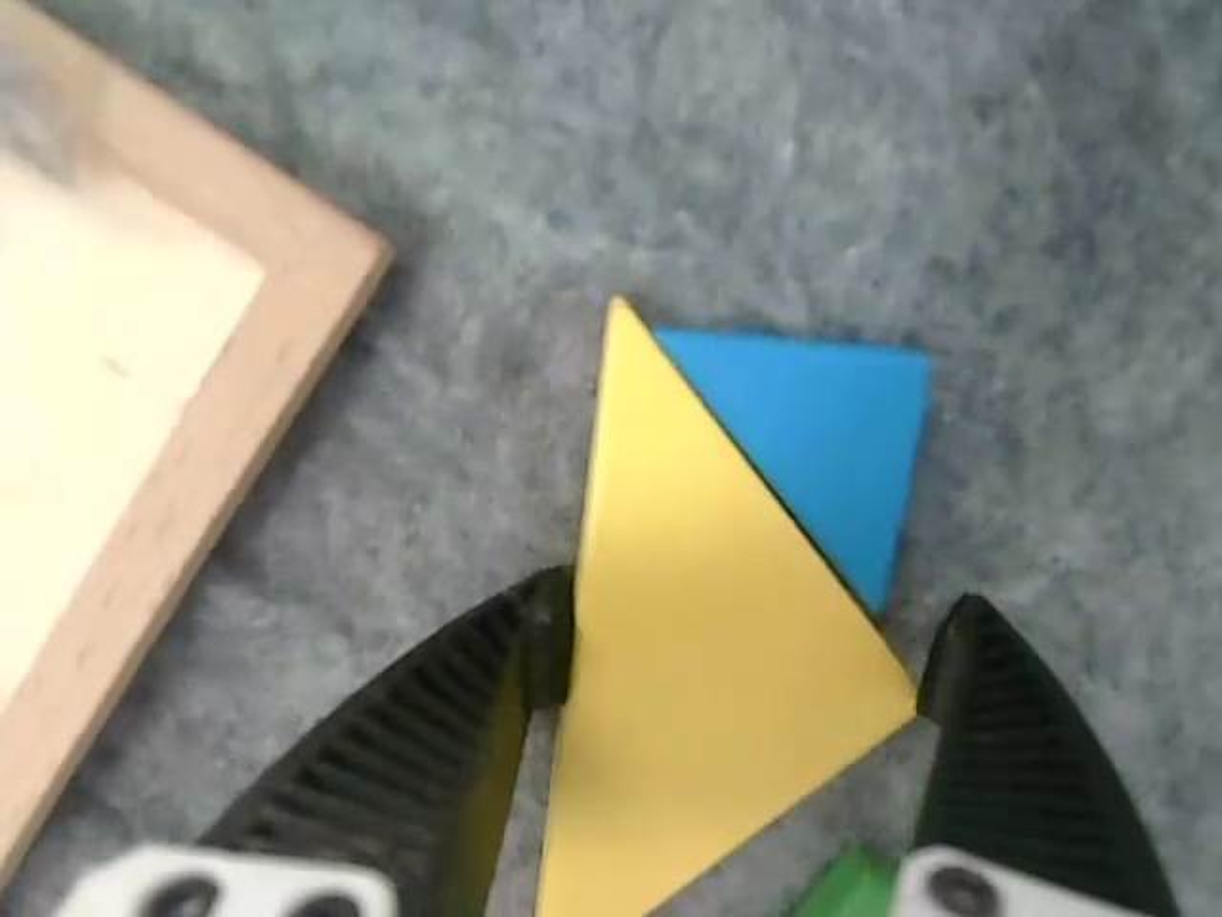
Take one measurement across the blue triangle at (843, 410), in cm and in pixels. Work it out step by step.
Real span ≈ 5.4 cm
Edge pixels: (761, 475), (919, 351)
Span in the image = √((919 − 761)² + (475 − 351)²) = 201 px
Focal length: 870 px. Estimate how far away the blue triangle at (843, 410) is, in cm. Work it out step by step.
Distance = focal length × real span / span in the image = 870 × 5.4 / 201 = 23.4 cm
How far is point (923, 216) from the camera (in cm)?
24.2
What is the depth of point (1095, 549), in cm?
25.9
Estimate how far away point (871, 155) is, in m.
0.240
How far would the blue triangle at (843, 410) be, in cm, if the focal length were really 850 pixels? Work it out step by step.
Distance = focal length × real span / span in the image = 850 × 5.4 / 201 = 22.8 cm
